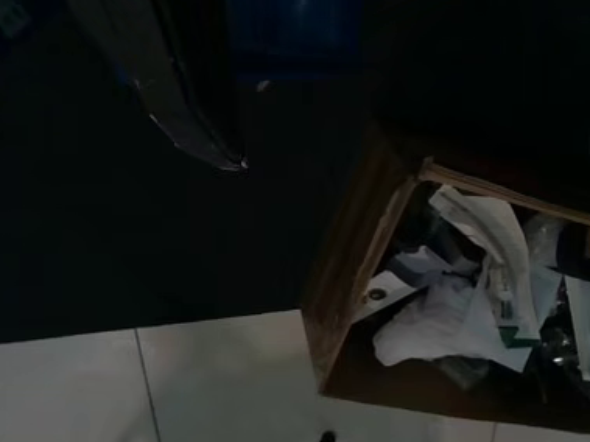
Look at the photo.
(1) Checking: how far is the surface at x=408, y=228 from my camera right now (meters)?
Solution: 0.682 meters or so.
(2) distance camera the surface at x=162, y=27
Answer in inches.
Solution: Somewhere near 3.0 inches.
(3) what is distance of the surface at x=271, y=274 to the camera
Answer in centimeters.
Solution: Looks like 77.3 centimeters.
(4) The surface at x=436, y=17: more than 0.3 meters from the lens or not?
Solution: yes
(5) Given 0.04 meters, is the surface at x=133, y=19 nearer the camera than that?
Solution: no
